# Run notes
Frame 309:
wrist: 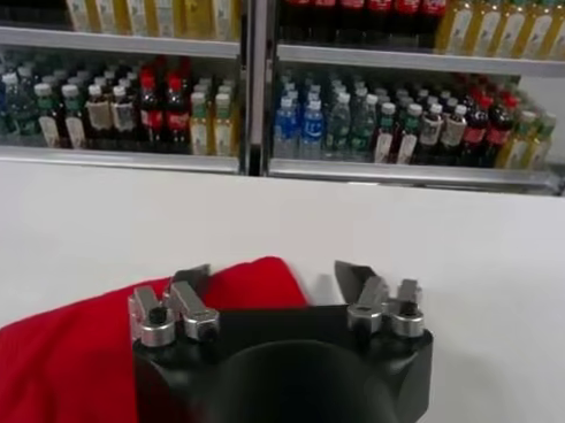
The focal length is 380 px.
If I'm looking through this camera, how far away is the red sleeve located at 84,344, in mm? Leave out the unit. 177
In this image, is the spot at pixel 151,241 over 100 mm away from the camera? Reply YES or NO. YES
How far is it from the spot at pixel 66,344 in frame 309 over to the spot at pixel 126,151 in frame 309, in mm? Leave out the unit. 1066
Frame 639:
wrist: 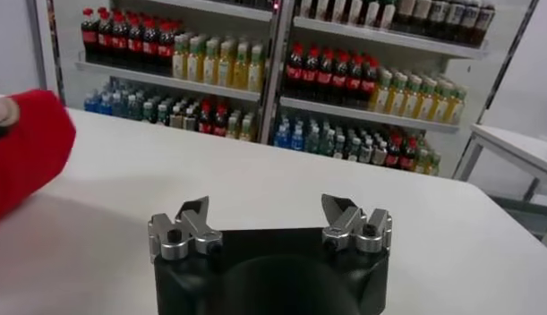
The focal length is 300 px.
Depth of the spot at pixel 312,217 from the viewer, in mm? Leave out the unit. 441
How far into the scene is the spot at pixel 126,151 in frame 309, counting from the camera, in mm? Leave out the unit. 1146
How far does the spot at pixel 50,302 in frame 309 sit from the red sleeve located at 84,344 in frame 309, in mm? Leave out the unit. 36
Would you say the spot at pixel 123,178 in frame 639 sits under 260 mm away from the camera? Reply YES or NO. NO
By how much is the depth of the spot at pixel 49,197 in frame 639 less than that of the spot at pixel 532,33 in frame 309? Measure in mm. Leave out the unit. 634
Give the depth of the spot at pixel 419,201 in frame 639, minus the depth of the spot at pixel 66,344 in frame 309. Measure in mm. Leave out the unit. 360
